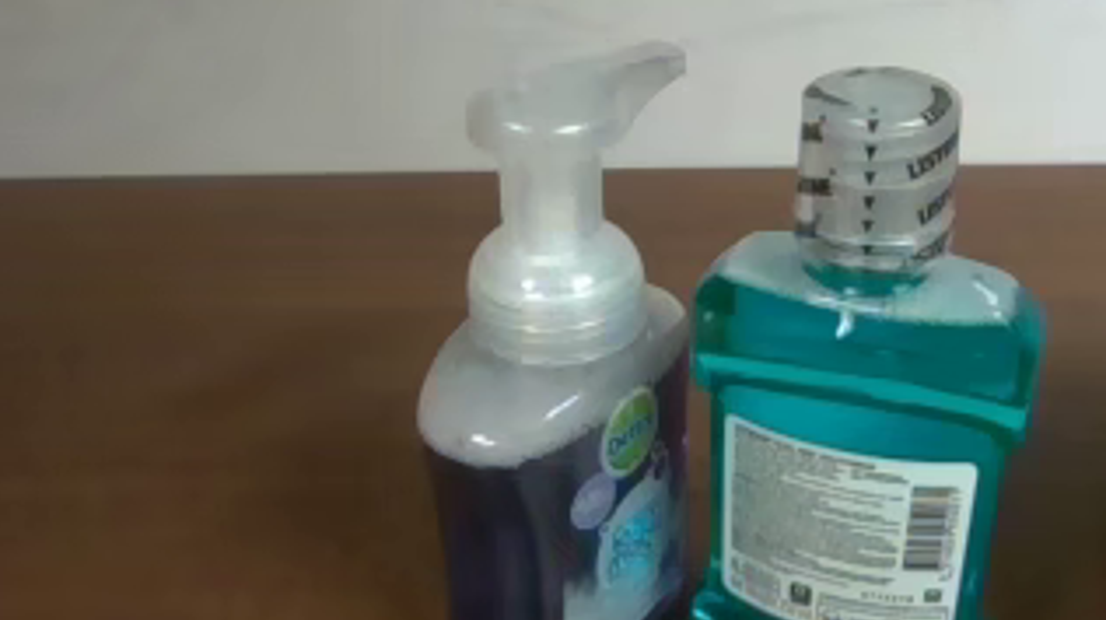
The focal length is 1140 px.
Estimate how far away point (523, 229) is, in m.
0.252
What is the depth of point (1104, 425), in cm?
41.9
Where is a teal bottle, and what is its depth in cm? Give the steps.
Position in the image: (866, 338)
Opposite edges: (711, 404), (1029, 407)
Size in the image = √((1029 − 711)² + (407 − 404)²) = 318 px
Real size ≈ 7.0 cm
Depth = focal length × real size / size in the image = 1140 × 7.0 / 318 = 25.1 cm
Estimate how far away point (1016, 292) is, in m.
0.237
